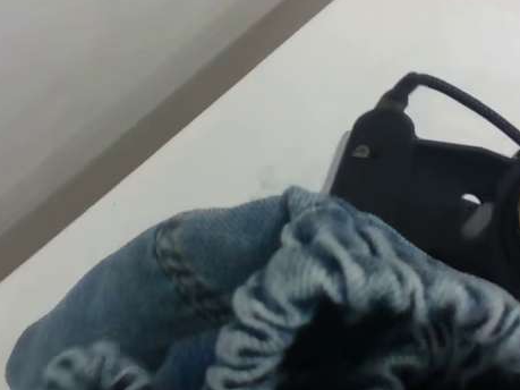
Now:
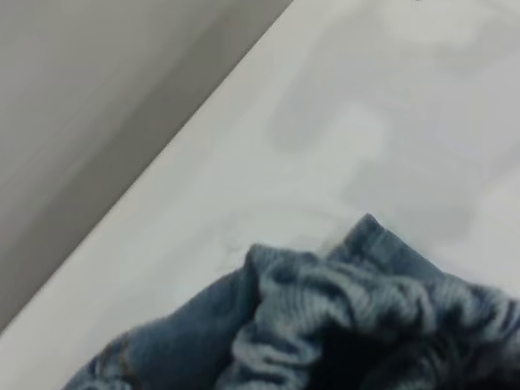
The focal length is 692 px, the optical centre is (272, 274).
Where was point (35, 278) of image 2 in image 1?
[170, 122]
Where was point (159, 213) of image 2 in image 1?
[280, 96]
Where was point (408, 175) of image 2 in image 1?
[467, 110]
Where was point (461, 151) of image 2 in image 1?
[508, 102]
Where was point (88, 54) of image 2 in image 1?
out of view
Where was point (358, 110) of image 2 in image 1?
[440, 50]
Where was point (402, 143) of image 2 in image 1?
[467, 85]
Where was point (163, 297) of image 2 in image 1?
[279, 161]
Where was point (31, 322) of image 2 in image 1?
[182, 157]
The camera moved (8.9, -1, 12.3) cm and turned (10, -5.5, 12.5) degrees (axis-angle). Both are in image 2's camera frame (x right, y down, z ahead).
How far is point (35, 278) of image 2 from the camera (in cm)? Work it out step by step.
In image 1: (170, 122)
Lens distortion: small
Corrected for the turn = (170, 122) rotated by (-10, 5.5, -12.5) degrees = (222, 263)
Parallax in x = 222 − 35 = 187 px
Pixels from centre = 222 − 272 = -50 px
Depth = (focal length × move right − pixels from centre × move ahead) / parallax = (692 × 8.9 − (-50) × 12.3) / 187 = (6158.8 − (-615)) / 187 = 6773.8 / 187 = 36.2 cm
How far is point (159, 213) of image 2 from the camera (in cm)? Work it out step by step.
In image 1: (280, 96)
Lens distortion: small
Corrected for the turn = (280, 96) rotated by (-10, 5.5, -12.5) degrees = (320, 215)
Parallax in x = 320 − 159 = 161 px
Pixels from centre = 320 − 272 = 48 px
Depth = (focal length × move right − pixels from centre × move ahead) / parallax = (692 × 8.9 − 48 × 12.3) / 161 = (6158.8 − 590.4) / 161 = 5568.4 / 161 = 34.6 cm
